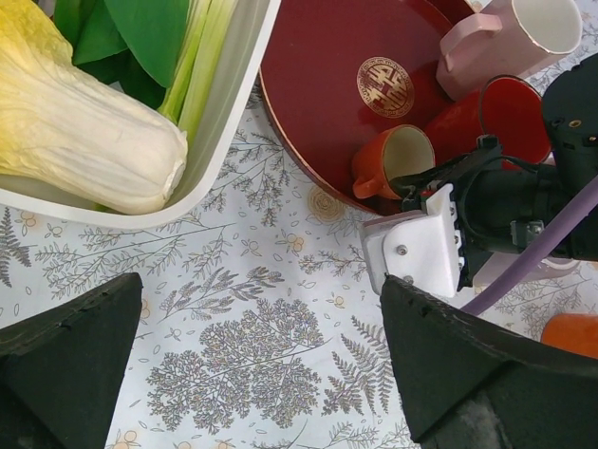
Query: To grab the red cup at (497, 111), should the gripper move toward the right or left side of the image?
[A] left
[B] right
Result: [B]
Query: Suppose the red cup at (497, 111) gets nudged to the right in the picture; would it end up more centred?
[A] no
[B] yes
Result: [A]
